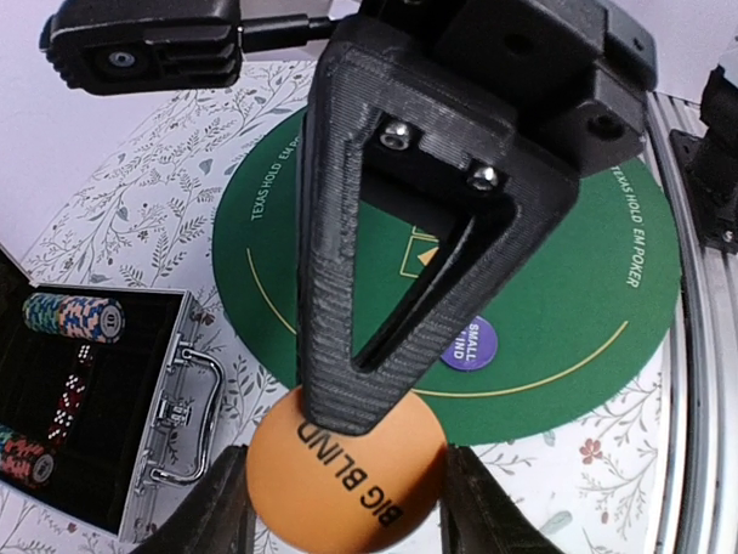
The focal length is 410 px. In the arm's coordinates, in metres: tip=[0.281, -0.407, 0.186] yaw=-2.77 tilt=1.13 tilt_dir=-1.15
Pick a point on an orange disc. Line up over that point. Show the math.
Orange disc: at (338, 493)
Spot straight below the gripper: (347, 466)
Gap right in the image ≈ -0.002 m
Gap up in the image ≈ -0.007 m
Image right, in the arm's axes = (cos(yaw), sin(yaw)) = (cos(-2.77), sin(-2.77)) = (-0.932, -0.363)
Image up, in the arm's axes = (-sin(yaw), cos(yaw)) = (0.363, -0.932)
Move = gap right · image right + gap up · image up = -0.002 · (-0.932, -0.363) + (-0.007) · (0.363, -0.932) = (-0.001, 0.007) m
Target = tip + move = (0.281, -0.407) + (-0.001, 0.007) = (0.280, -0.400) m
Length of the move = √((-0.001)² + 0.007²) = 0.007 m
Already lined up (within 0.02 m)? 0.007 < 0.02, so yes
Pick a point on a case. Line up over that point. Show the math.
Case: at (113, 462)
Spot straight below the gripper: (347, 466)
Gap right in the image ≈ -0.197 m
Gap up in the image ≈ 0.020 m
Image right, in the arm's axes = (cos(yaw), sin(yaw)) = (cos(-2.77), sin(-2.77)) = (-0.932, -0.363)
Image up, in the arm's axes = (-sin(yaw), cos(yaw)) = (0.363, -0.932)
Move = gap right · image right + gap up · image up = -0.197 · (-0.932, -0.363) + 0.020 · (0.363, -0.932) = (0.191, 0.053) m
Target = tip + move = (0.281, -0.407) + (0.191, 0.053) = (0.472, -0.354) m
Length of the move = √(0.191² + 0.053²) = 0.198 m
Already lined up (within 0.02 m)? 0.198 ≥ 0.02, so no
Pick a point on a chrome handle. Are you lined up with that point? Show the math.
Chrome handle: at (192, 356)
Spot straight below the gripper: (347, 466)
Gap right in the image ≈ -0.138 m
Gap up in the image ≈ 0.109 m
Image right, in the arm's axes = (cos(yaw), sin(yaw)) = (cos(-2.77), sin(-2.77)) = (-0.932, -0.363)
Image up, in the arm's axes = (-sin(yaw), cos(yaw)) = (0.363, -0.932)
Move = gap right · image right + gap up · image up = -0.138 · (-0.932, -0.363) + 0.109 · (0.363, -0.932) = (0.168, -0.051) m
Target = tip + move = (0.281, -0.407) + (0.168, -0.051) = (0.449, -0.458) m
Length of the move = √(0.168² + (-0.051)²) = 0.176 m
Lined up (within 0.02 m)? 0.176 ≥ 0.02, so no
